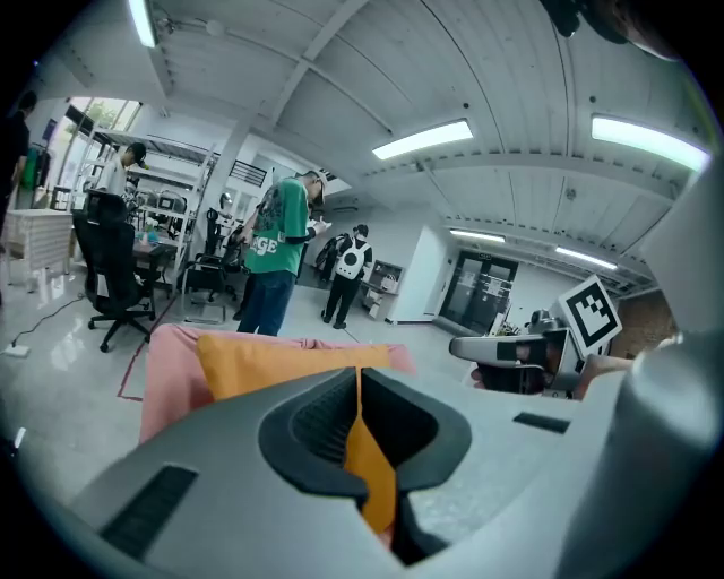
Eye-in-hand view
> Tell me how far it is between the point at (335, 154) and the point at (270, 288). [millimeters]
3005 mm
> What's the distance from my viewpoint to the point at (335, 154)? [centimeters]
271.7 cm or so.
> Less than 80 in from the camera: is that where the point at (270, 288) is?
Yes
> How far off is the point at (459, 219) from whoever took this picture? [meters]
Somewhere near 3.688 m.
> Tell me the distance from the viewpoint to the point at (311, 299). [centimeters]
356.1 cm.
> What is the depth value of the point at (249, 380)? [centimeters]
Its depth is about 19.4 cm.
